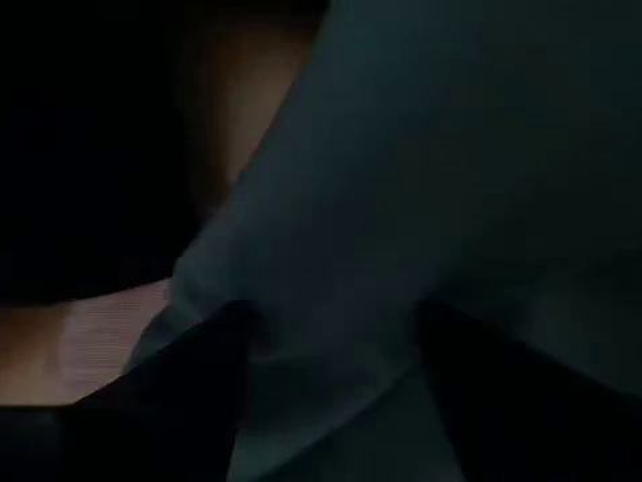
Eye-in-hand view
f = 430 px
Input: I'd like to know the distance between the surface at (26, 347) and the surface at (403, 418).
A: 3.3 inches
B: 9.2 inches
C: 5.6 inches
D: 2.0 inches
Output: C: 5.6 inches
Input: is the surface at (35, 338) behind the surface at (464, 75) depth-wise
A: Yes
B: No
Output: A: Yes
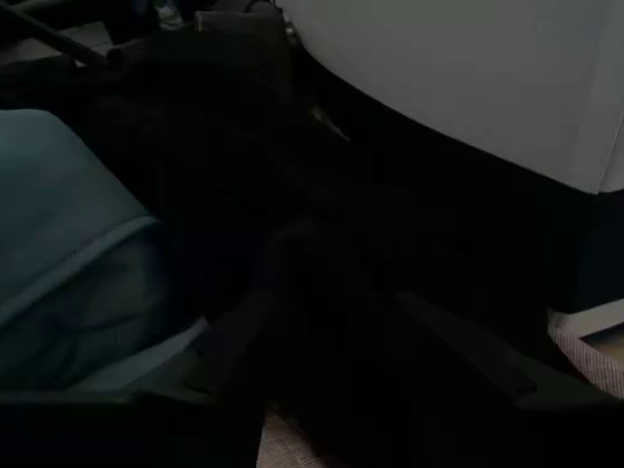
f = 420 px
Input: I'd like to know the distance between the surface at (30, 347) and the surface at (454, 48).
A: 7.7 inches
B: 12.1 inches
Output: A: 7.7 inches
Input: is the surface at (369, 99) behind the surface at (610, 167) depth-wise
A: No
B: Yes
Output: B: Yes
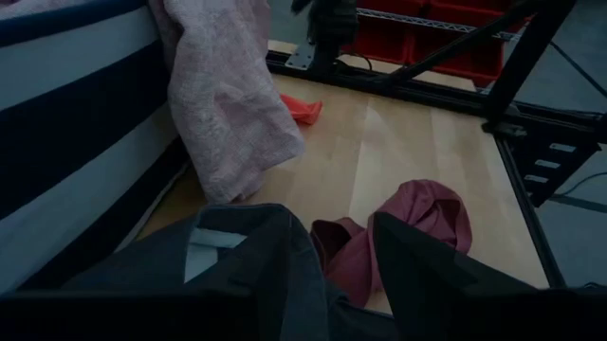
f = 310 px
Input: I'd like to know the distance between the surface at (96, 176) and the surface at (516, 222).
A: 40.6 inches
B: 81.6 inches
C: 20.2 inches
D: 163.7 inches
Output: C: 20.2 inches
Input: is the surface at (408, 238) behind the surface at (57, 24) depth-wise
A: No
B: Yes
Output: A: No
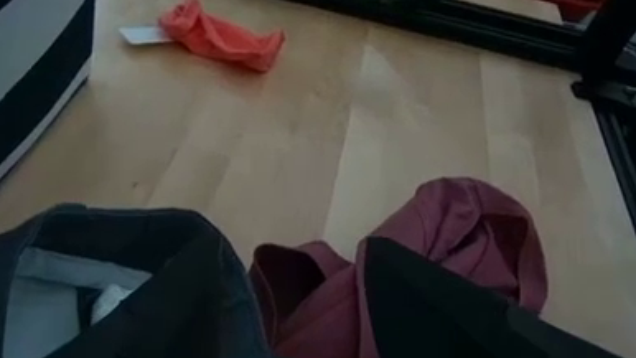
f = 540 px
Input: I'd like to know the distance between the surface at (218, 149) and the surface at (121, 225).
A: 8.4 inches
B: 12.8 inches
C: 3.7 inches
D: 5.6 inches
Output: A: 8.4 inches
Input: is the surface at (48, 320) behind the surface at (218, 149) depth-wise
A: No
B: Yes
Output: A: No
